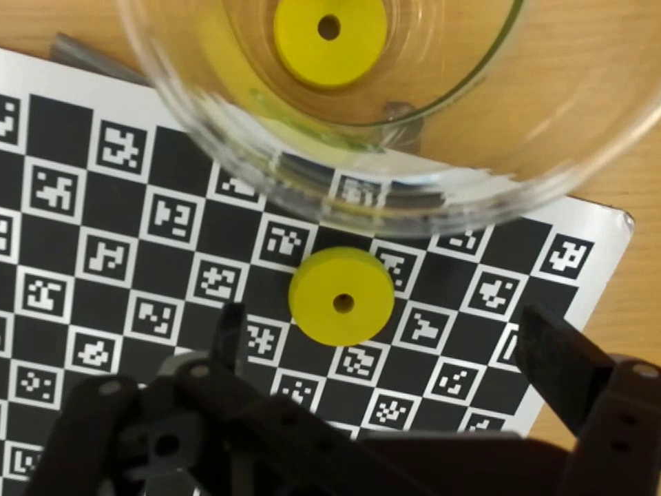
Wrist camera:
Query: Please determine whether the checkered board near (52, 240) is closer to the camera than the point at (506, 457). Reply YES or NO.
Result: NO
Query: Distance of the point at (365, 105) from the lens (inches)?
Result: 7.1 in
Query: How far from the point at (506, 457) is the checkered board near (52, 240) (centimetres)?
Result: 15.4 cm
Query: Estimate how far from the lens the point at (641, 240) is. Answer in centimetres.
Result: 21.1 cm
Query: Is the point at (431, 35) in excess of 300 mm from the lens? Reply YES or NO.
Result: NO
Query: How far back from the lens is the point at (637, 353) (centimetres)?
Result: 22.7 cm
